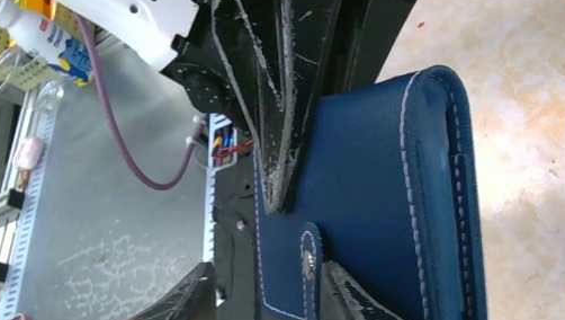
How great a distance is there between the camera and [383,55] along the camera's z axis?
0.495 feet

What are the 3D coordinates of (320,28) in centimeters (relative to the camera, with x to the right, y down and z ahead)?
(1.1, -3.7, 14.1)

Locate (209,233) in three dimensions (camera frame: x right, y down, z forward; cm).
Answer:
(-7.8, 8.0, 51.9)

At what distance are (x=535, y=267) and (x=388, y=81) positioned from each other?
0.930 ft

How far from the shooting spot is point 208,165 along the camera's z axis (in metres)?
0.567

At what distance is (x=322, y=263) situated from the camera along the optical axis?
13.9 cm

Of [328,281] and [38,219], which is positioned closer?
[328,281]

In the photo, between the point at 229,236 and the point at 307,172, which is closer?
the point at 307,172

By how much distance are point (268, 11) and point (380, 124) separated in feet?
0.202

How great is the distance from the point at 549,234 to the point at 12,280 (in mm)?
700

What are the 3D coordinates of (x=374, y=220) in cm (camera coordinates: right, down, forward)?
(2.3, 1.5, 12.2)

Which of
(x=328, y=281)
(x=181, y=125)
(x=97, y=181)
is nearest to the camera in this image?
(x=328, y=281)

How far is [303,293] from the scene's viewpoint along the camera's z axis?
15.6 cm

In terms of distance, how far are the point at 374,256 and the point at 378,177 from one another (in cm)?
2.0

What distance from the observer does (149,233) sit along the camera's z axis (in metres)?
0.575

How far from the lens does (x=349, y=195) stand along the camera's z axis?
13.2 centimetres

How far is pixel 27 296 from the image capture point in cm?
65.9

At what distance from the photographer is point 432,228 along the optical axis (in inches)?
4.30

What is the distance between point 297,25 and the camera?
14.1cm

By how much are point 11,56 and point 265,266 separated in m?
0.808

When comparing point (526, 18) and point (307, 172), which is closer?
point (307, 172)

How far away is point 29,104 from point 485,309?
3.095 ft

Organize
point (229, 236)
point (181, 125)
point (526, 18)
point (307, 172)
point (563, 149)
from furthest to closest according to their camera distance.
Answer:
point (181, 125)
point (229, 236)
point (526, 18)
point (563, 149)
point (307, 172)
